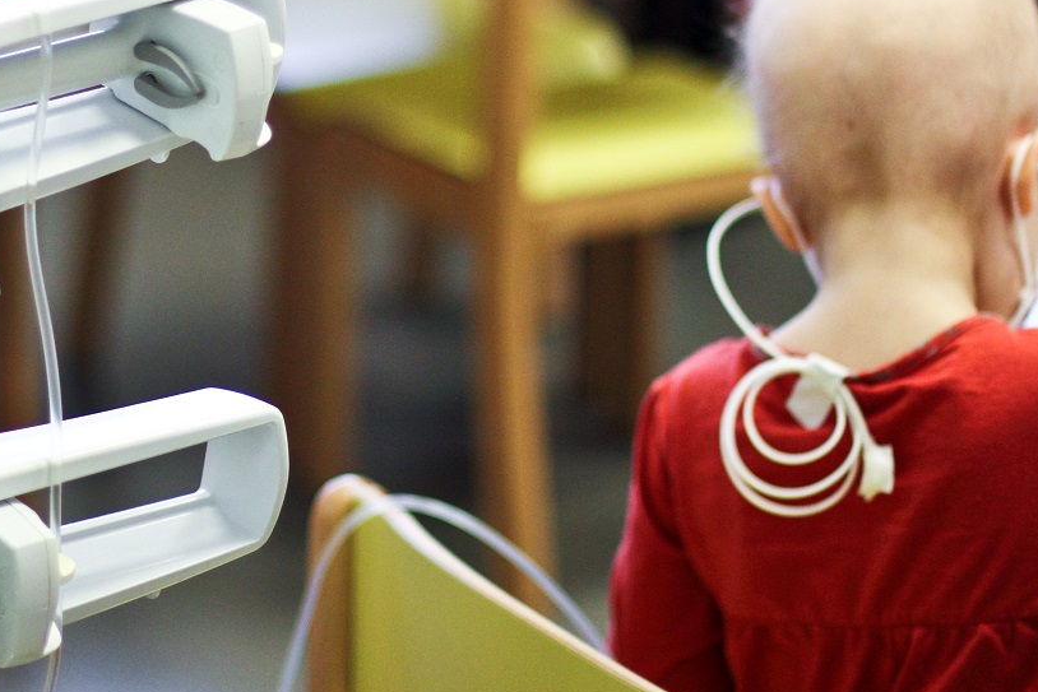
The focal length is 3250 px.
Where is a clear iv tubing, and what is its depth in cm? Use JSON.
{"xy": [749, 404], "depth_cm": 147.1}
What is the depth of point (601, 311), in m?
2.56
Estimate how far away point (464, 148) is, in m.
2.23
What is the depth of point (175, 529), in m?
1.33
